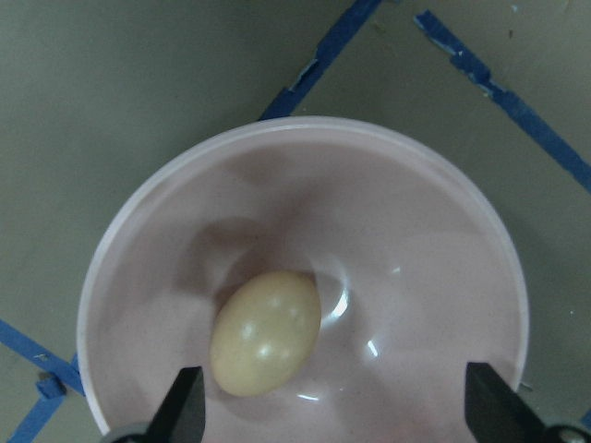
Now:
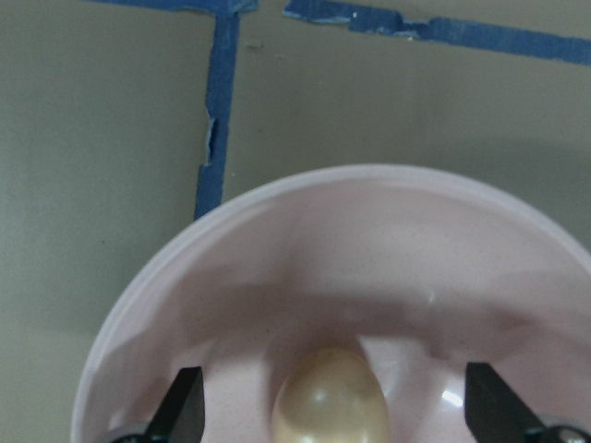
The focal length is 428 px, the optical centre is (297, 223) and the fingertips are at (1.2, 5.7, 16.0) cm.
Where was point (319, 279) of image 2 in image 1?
[320, 216]
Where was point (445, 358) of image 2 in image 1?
[382, 318]
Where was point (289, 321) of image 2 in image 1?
[276, 239]
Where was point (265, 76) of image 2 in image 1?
[373, 54]
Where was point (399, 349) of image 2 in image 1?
[351, 295]
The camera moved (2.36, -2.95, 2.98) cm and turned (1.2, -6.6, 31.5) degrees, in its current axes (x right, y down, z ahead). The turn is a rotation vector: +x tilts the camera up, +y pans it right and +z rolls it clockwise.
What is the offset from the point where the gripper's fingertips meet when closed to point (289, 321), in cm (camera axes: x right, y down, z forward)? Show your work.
In image 1: (276, 239)
Lens distortion: small
Corrected for the turn = (276, 239) rotated by (-1.2, 6.6, -31.5) degrees = (337, 243)
Disparity in y = 243 − 321 = -78 px
Pixels from centre = 243 − 223 = 20 px
Depth = (focal length × move down − pixels from centre × move ahead) / disparity = (428 × (-2.95) − 20 × 2.98) / (-78) = (-1262.6 − 59.6) / (-78) = -1322.2 / (-78) = 17.0 cm
Right of the camera = (x − centre x) × depth / focal length = (289 − 297) × 17.0 / 428 = -0.3 cm
Down from the camera = (y − centre y) × depth / focal length = (321 − 223) × 17.0 / 428 = 3.9 cm
Offset = (right, down, depth) − fingertips = (-0.3, 3.9, 17.0) − (1.2, 5.7, 16.0) = (-1.5, -1.8, 1.0) cm
Would closing now pinch that exact spot? maybe
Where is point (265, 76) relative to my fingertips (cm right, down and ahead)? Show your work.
In image 1: (373, 54)
Lens distortion: small
Corrected for the turn = (373, 54) rotated by (-1.2, 6.6, -31.5) degrees = (323, 34)
Disparity in x = 323 − 265 = 58 px
Pixels from centre = 323 − 297 = 26 px
Depth = (focal length × move right − pixels from centre × move ahead) / disparity = (428 × 2.36 − 26 × 2.98) / 58 = (1010.08 − 77.48) / 58 = 932.6 / 58 = 16.1 cm
Right of the camera = (x − centre x) × depth / focal length = (265 − 297) × 16.1 / 428 = -1.2 cm
Down from the camera = (y − centre y) × depth / focal length = (76 − 223) × 16.1 / 428 = -5.5 cm
Offset = (right, down, depth) − fingertips = (-1.2, -5.5, 16.1) − (1.2, 5.7, 16.0) = (-2.4, -11.2, 0.1) cm
Would closing now pinch that exact spot? no
